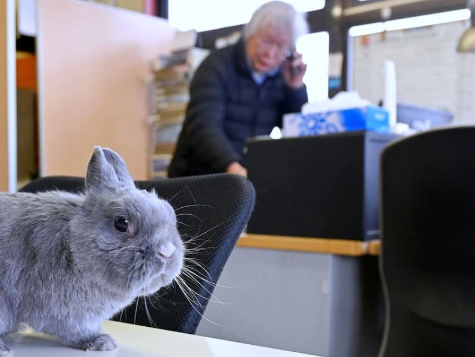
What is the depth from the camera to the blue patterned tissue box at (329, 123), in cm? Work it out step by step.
Edges: (282, 123), (389, 119)
Real size across the view ≈ 31.0 cm
Size in the image = √((389 - 282)² + (123 - 119)²) = 107 px
Focal length ≈ 600 px
Depth = focal length · real size / size in the image = 600 · 31.0 / 107 = 173.8 cm
